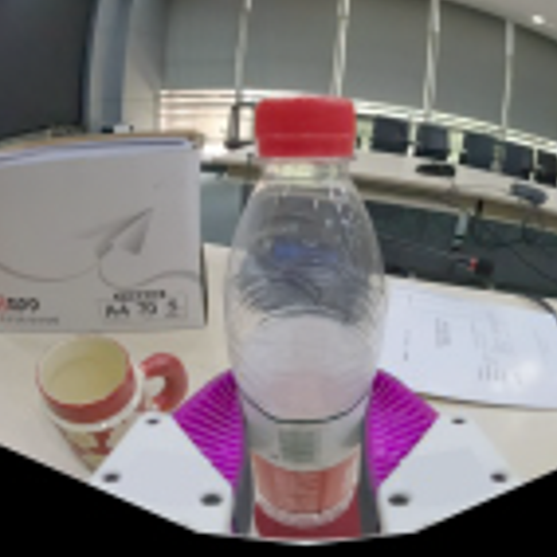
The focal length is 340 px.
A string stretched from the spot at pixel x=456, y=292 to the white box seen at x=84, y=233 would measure 52.3cm.
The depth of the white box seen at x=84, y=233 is 31.1cm.
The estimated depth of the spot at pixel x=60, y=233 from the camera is 30.3cm.
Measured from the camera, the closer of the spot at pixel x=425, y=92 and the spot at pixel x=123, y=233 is the spot at pixel x=123, y=233.
